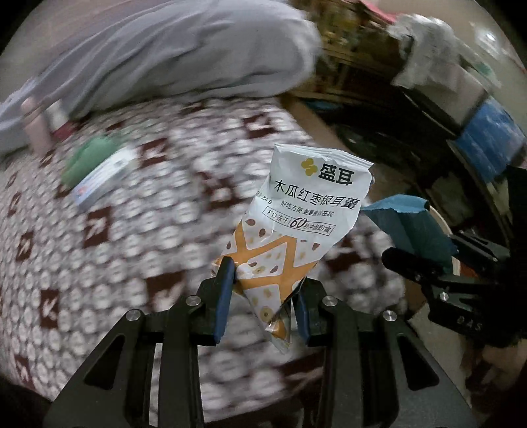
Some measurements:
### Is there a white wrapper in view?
Yes

